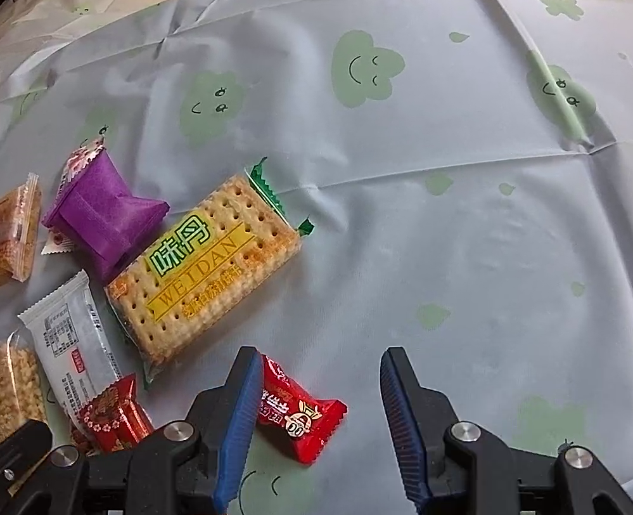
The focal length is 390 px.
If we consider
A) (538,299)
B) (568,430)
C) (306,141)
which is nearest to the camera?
(568,430)

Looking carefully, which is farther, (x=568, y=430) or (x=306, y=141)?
(x=306, y=141)

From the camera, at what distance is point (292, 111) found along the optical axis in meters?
0.211

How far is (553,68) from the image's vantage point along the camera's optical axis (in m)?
0.193

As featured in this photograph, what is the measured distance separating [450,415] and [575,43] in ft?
0.868

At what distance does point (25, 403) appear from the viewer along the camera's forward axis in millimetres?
151

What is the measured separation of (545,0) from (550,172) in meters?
0.174

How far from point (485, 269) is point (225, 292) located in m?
0.113

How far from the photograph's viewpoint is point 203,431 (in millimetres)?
77

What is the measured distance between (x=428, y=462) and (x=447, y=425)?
0.52 inches

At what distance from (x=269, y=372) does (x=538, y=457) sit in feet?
0.335

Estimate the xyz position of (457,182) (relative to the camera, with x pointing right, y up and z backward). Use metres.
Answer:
(0.068, 0.036, -0.178)

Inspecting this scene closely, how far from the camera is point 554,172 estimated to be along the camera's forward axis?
0.170m

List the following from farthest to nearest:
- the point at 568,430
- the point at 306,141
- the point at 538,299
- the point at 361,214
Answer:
the point at 306,141 → the point at 361,214 → the point at 538,299 → the point at 568,430

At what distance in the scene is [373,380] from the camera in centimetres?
15.2

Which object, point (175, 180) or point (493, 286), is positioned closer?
point (493, 286)

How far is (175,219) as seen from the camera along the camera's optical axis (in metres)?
0.198

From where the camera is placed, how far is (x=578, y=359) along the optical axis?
13.7 centimetres

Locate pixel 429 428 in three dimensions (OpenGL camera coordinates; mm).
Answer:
(26, -40, -82)

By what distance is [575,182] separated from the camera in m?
0.166

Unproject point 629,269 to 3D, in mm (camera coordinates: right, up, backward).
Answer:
(152, -6, -145)

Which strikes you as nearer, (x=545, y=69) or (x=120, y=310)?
(x=120, y=310)

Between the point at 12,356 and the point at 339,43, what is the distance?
277 mm
